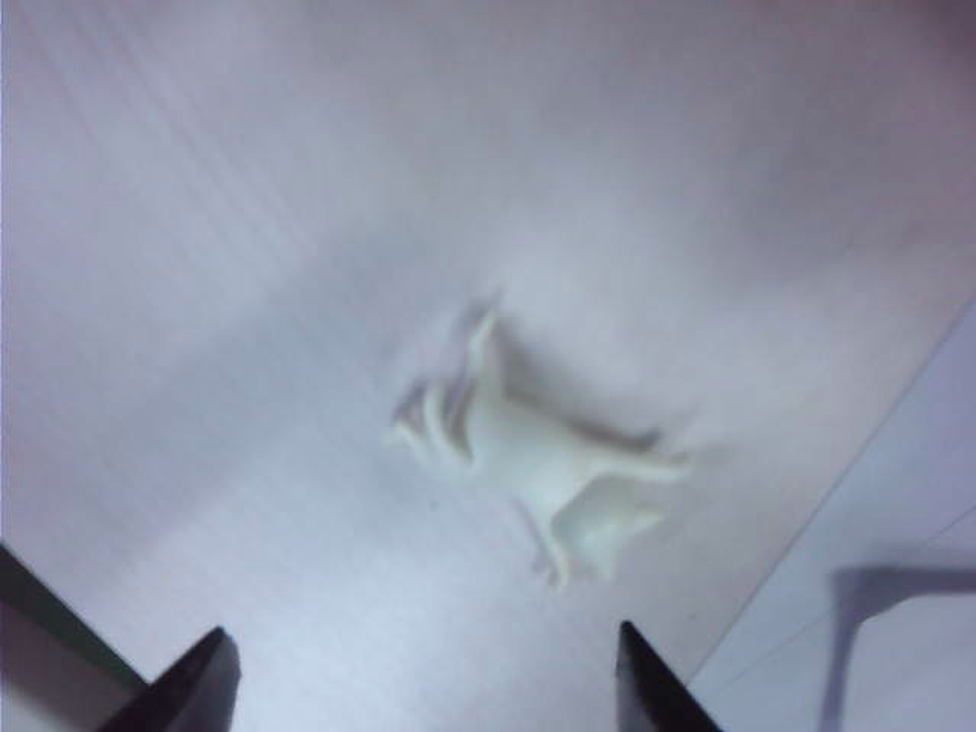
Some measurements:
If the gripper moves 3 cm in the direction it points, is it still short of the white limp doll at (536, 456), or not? Yes.
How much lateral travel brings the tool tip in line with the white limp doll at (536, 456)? Right by 0.7 in.
